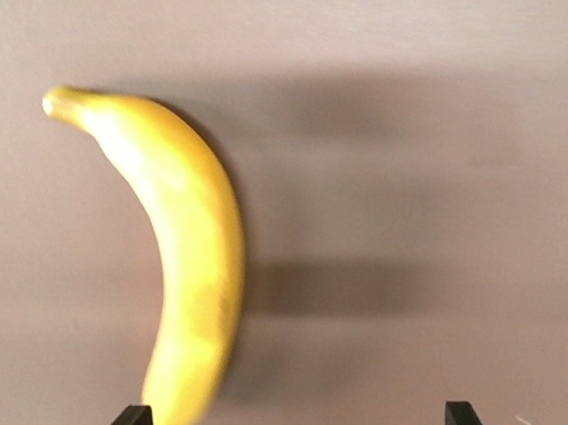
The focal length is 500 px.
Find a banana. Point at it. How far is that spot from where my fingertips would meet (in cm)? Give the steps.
Where the fingertips would meet: pixel (302, 414), depth ≈ 16.4 cm
Banana: pixel (180, 183), depth ≈ 22.1 cm
Forward = object depth - fingertip depth = 22.1 - 16.4 = 5.7 cm
Right of the fingertips ≈ -5.8 cm
Down from the fingertips ≈ -8.2 cm
Distance = √(forward² + right² + down²) = √(5.7² + (-5.8)² + (-8.2)²) = 11.5 cm
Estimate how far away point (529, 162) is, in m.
0.23
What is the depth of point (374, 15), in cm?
21.6
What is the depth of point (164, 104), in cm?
23.8
